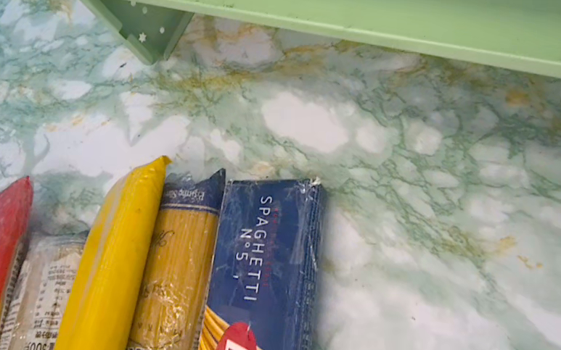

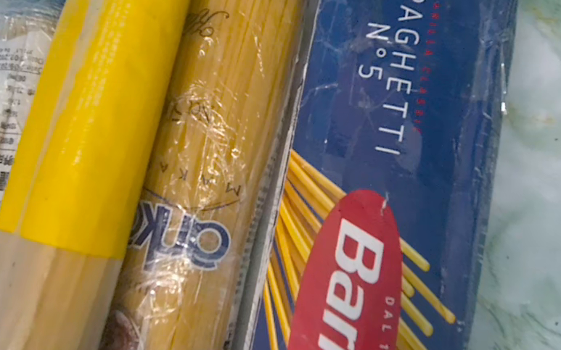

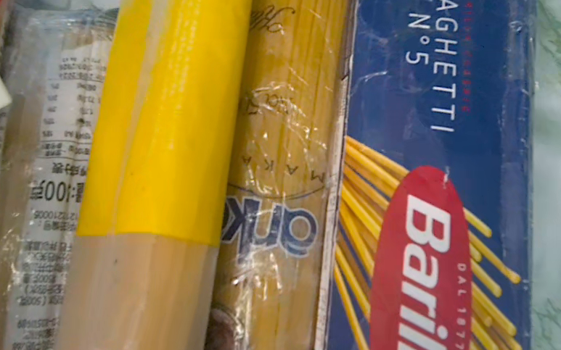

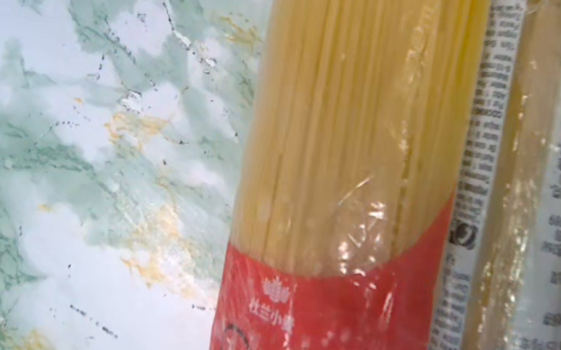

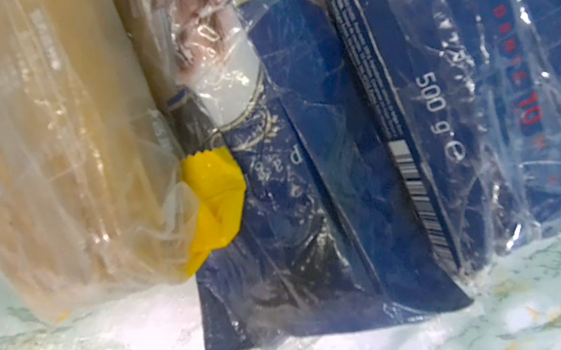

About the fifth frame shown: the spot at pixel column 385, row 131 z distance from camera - 6 inches
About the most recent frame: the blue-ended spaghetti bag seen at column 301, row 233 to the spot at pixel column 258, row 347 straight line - 2 inches
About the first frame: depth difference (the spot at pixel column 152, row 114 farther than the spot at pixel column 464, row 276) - 6 inches
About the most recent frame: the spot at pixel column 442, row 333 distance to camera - 7 inches
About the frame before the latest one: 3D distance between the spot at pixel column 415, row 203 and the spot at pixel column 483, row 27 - 2 inches
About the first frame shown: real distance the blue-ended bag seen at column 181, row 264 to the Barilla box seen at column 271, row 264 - 3 inches
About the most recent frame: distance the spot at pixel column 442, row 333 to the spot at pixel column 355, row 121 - 3 inches
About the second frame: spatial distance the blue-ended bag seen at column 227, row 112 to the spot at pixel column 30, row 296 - 4 inches
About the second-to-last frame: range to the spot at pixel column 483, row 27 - 6 inches
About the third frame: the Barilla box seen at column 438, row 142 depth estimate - 7 inches
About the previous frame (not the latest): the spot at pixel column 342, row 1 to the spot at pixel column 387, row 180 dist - 2 inches
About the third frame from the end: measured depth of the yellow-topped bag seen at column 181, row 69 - 7 inches
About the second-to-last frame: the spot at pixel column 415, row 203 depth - 6 inches
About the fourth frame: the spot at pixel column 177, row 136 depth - 9 inches
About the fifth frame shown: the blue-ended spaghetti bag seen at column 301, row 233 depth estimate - 5 inches
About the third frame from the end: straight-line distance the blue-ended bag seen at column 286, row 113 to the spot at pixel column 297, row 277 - 2 inches
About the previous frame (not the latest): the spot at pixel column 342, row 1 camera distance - 6 inches
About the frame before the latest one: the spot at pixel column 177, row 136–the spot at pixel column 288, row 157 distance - 3 inches
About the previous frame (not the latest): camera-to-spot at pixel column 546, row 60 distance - 6 inches
